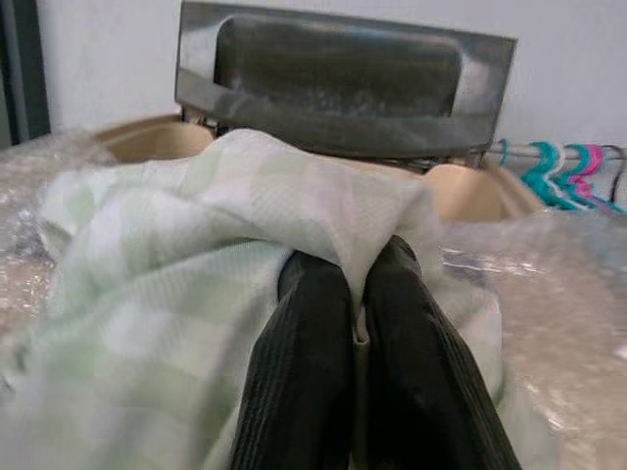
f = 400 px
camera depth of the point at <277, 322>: 2.6 inches
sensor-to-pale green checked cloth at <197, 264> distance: 3.6 inches
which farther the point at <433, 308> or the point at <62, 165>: The point at <62, 165>
